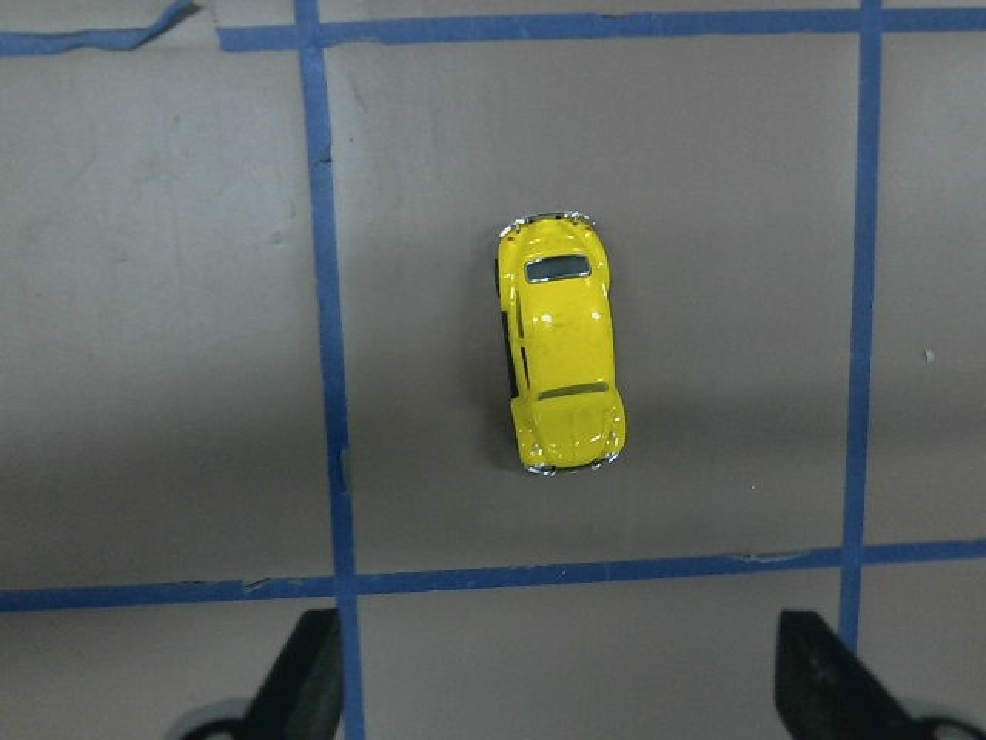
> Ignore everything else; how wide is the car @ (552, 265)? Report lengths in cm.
Probably around 4 cm.
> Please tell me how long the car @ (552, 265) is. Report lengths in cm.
Approximately 10 cm.
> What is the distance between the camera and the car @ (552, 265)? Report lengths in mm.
It's roughly 278 mm from the lens.
